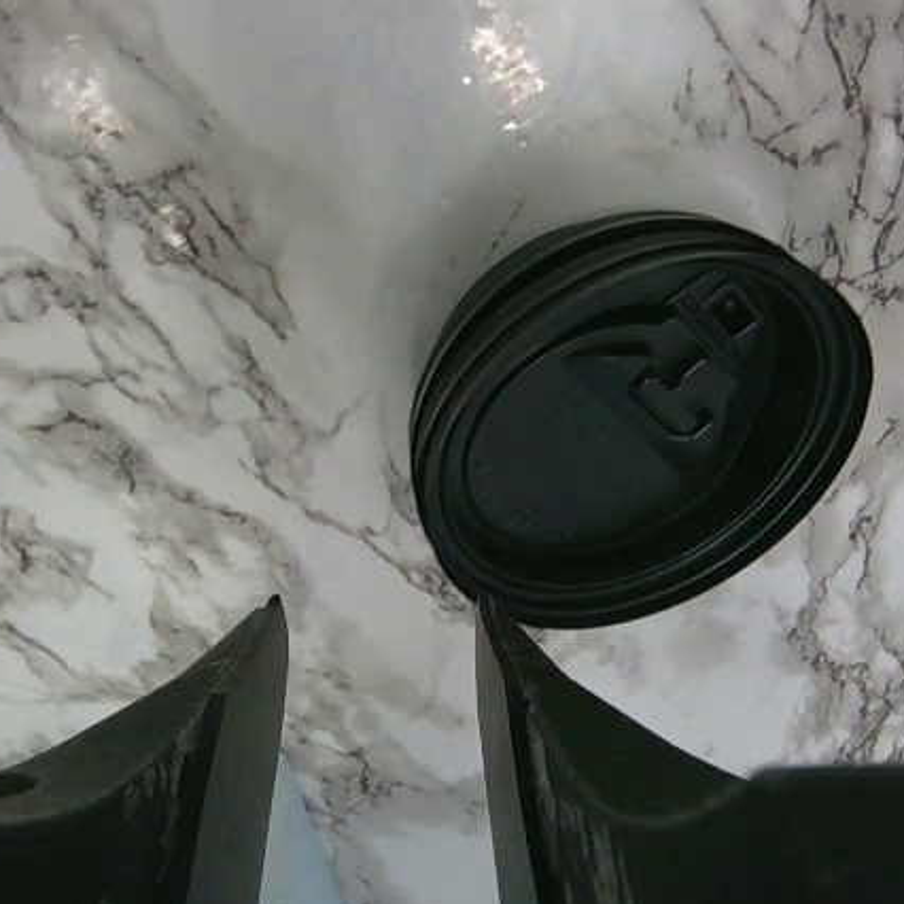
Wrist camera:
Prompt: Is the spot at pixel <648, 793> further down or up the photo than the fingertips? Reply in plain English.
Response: The spot at pixel <648, 793> is further down in the photo.

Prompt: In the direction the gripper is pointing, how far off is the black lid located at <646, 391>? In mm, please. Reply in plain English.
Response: The approach depth from the fingertips to the black lid located at <646, 391> is about 39 mm.

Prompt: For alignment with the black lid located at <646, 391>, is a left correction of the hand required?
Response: no

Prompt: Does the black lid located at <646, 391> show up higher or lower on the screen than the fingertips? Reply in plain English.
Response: In the frame, the black lid located at <646, 391> appears higher than the fingertips.

